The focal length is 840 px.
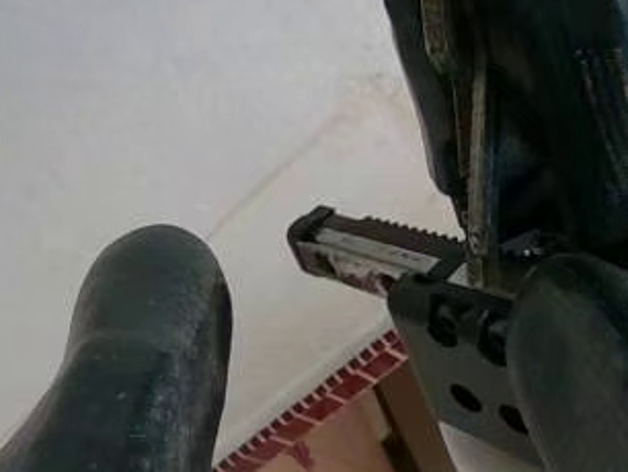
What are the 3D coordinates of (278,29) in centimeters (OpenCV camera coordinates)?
(-3.2, -17.5, 70.4)

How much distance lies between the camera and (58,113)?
67.7cm

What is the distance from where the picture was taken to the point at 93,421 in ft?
0.213

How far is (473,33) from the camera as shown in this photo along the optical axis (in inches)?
3.82

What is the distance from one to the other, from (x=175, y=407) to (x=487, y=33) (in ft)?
0.183

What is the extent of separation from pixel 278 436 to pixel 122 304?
3.249 ft

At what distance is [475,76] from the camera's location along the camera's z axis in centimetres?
10.1

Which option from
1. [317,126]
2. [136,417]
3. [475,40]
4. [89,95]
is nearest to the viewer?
[136,417]

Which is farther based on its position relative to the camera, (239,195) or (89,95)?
(239,195)

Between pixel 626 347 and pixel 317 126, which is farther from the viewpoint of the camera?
pixel 317 126

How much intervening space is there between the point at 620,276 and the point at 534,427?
20 millimetres

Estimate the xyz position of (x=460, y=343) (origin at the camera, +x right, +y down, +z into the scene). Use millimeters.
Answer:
(22, 16, 123)

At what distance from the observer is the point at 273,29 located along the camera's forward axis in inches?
27.68

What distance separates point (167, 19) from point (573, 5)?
607 mm

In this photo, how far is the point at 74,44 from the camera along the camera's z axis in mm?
641

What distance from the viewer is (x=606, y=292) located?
3.45 inches

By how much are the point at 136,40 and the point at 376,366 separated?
51.2cm

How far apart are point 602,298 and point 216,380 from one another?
4.2cm

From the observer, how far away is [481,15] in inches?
3.68

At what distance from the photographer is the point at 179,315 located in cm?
8.3

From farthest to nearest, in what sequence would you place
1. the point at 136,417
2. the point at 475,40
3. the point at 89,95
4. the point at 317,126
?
1. the point at 317,126
2. the point at 89,95
3. the point at 475,40
4. the point at 136,417

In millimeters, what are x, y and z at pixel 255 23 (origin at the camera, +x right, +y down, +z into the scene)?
(-50, -177, 693)

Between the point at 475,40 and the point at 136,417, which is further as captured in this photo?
the point at 475,40
